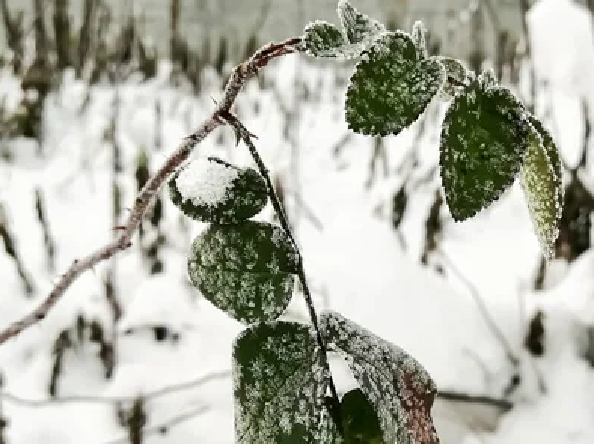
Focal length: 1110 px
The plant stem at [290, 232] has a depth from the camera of 19 cm.
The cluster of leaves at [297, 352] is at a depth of 18 cm.
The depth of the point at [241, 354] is 18 cm.
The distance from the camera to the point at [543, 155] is 17 cm.
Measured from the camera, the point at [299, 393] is 18 cm away.
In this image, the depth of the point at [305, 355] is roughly 18 cm.
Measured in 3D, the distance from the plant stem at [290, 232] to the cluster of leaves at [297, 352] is 2 cm.
